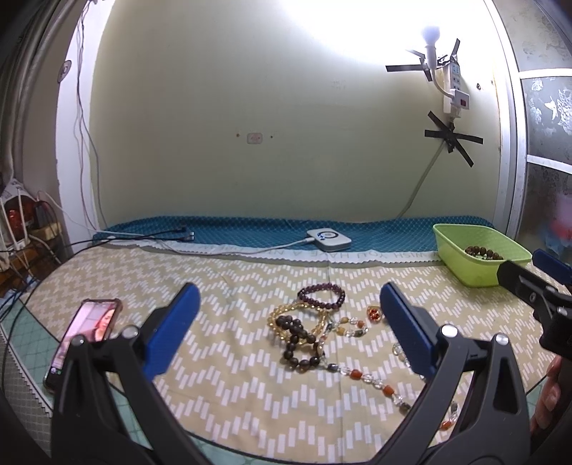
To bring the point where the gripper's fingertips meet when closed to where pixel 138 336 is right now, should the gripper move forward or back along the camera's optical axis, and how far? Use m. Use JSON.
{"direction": "back", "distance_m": 0.073}

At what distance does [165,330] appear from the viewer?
0.222ft

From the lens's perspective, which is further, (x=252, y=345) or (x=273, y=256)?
(x=273, y=256)

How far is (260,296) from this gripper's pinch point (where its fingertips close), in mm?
146

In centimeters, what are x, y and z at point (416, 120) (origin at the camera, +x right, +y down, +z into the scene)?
(30.9, -25.6, 42.2)

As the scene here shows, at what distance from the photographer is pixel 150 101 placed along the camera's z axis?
0.42 metres

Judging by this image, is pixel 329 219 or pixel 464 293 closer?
pixel 464 293

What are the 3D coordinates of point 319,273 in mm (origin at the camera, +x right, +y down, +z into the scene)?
(45, 67, 314)

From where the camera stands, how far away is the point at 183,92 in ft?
1.37

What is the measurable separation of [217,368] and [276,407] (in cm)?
6.3

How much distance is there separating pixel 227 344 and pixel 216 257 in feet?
0.66

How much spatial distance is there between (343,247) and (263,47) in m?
0.47

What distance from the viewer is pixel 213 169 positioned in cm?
48.3

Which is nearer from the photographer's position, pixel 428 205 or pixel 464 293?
pixel 464 293

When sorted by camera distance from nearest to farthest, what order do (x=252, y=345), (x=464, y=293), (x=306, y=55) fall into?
(x=252, y=345) → (x=464, y=293) → (x=306, y=55)

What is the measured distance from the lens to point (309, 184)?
0.49 meters

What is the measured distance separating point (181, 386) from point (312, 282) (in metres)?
0.21

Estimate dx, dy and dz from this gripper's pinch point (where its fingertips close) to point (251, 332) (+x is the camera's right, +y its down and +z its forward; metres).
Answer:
(-0.037, 0.072, 0.074)

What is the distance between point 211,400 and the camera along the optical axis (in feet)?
0.41

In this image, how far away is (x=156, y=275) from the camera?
0.967 ft

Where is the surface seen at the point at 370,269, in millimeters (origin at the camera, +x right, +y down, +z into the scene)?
(124, 65, 313)

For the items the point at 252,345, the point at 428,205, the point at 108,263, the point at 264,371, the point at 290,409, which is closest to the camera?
the point at 290,409

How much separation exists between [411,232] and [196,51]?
0.69 m

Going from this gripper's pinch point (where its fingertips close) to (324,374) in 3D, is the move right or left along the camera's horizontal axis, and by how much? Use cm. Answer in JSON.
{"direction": "right", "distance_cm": 3.1}

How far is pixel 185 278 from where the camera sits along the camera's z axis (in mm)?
293

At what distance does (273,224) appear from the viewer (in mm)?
509

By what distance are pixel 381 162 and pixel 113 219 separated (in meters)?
0.78
